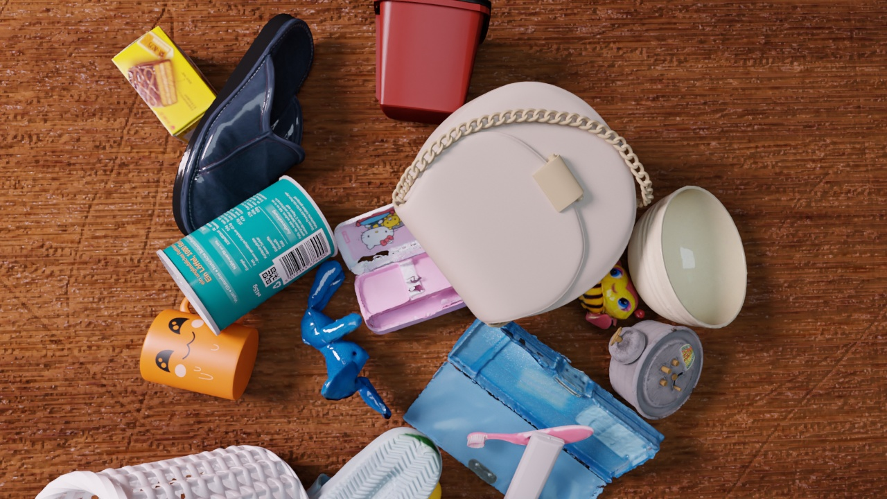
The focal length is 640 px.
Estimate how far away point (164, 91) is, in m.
0.659
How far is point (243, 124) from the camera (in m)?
0.634
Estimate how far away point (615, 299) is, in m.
0.678
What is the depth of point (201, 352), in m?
0.642
